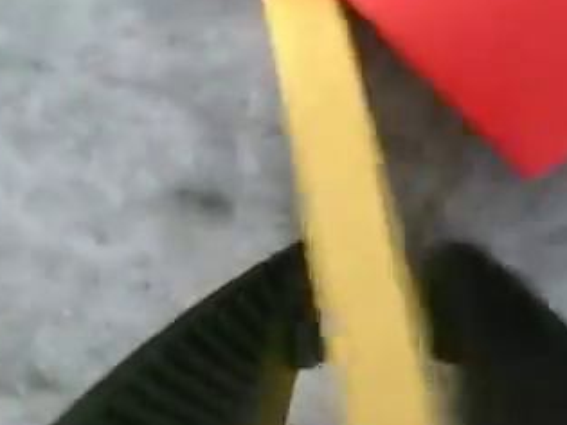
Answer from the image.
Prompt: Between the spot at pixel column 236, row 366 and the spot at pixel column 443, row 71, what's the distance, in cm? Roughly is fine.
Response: 5 cm

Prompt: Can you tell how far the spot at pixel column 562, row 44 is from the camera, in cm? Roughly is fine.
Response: 10 cm

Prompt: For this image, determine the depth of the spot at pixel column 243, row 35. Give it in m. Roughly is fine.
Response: 0.11 m

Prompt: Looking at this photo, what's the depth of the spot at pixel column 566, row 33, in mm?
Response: 103 mm

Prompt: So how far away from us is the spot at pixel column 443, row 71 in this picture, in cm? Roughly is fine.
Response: 11 cm

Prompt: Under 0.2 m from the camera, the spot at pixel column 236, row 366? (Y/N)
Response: Y

